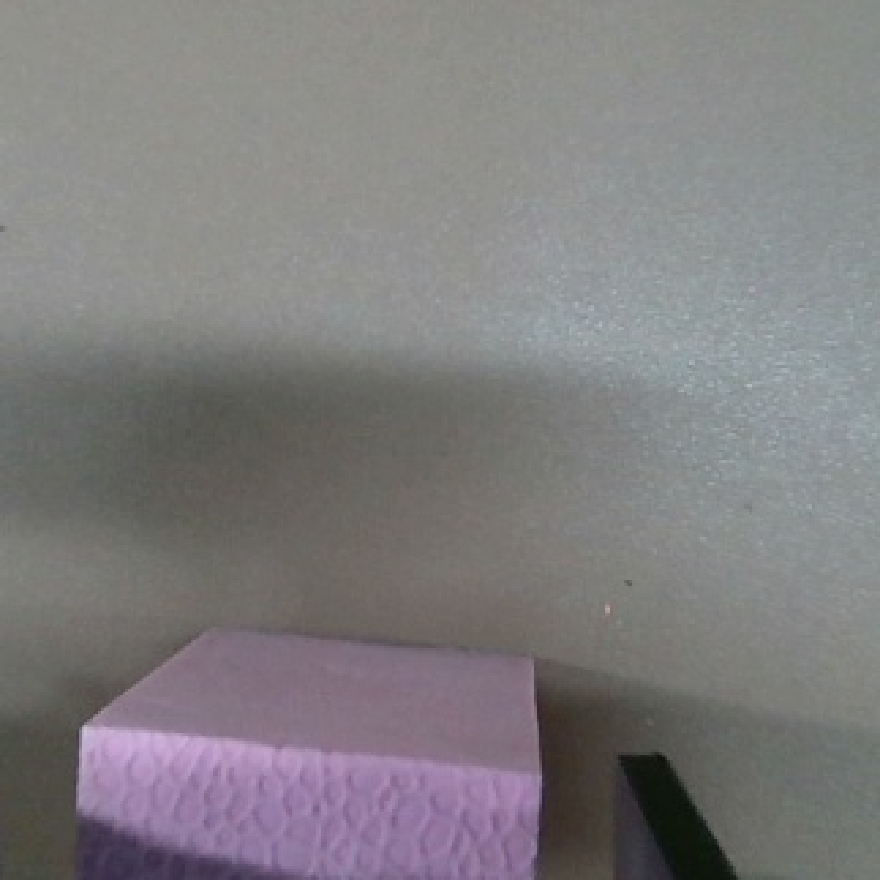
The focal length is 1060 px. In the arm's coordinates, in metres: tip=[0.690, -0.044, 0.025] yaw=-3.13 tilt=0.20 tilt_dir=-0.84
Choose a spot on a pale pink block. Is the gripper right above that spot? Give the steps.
Pale pink block: pixel (309, 832)
Going straight down, the gripper lands at: (307, 772)
Error right in the picture ≈ 0.005 m
Error up in the picture ≈ 0.002 m
Picture right, in the arm's axes = (cos(yaw), sin(yaw)) = (cos(-3.13), sin(-3.13)) = (-1.000, -0.012)
Picture up, in the arm's axes = (-sin(yaw), cos(yaw)) = (0.012, -1.000)
Move = error right * picture right + error up * picture up = 0.005 * (-1.000, -0.012) + 0.002 * (0.012, -1.000) = (-0.005, -0.002) m
New position = tip + move = (0.690, -0.044) + (-0.005, -0.002) = (0.685, -0.046) m
Distance to move = sqrt((-0.005)^2 + (-0.002)^2) = 0.005 m
Lined up (within 0.02 m)? 0.005 < 0.02, so yes
